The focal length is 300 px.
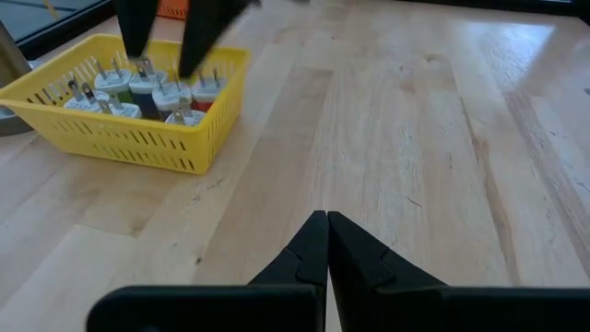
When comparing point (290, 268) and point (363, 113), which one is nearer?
point (290, 268)

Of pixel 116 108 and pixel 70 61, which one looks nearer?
pixel 116 108

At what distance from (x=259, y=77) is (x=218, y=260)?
8.71 inches

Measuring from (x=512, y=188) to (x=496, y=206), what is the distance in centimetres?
2.7

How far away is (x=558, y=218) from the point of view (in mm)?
212

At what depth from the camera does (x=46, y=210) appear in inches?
8.13

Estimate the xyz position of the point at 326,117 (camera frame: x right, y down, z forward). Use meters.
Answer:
(0.028, -0.050, 0.287)

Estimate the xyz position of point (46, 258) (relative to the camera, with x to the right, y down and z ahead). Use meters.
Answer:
(-0.154, 0.055, 0.182)

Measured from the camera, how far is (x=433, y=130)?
0.277m

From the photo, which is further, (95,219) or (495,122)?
(495,122)

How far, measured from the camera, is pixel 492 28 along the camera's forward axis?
44.9cm

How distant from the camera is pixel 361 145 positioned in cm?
26.1

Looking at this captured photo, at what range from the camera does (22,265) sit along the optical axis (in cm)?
17.9

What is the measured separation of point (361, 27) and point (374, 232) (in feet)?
1.152

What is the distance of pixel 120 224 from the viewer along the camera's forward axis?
20.0 centimetres

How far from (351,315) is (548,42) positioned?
0.529 metres

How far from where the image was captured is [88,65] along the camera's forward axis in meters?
0.264

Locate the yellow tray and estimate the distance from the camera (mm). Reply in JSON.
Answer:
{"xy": [121, 142], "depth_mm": 209}
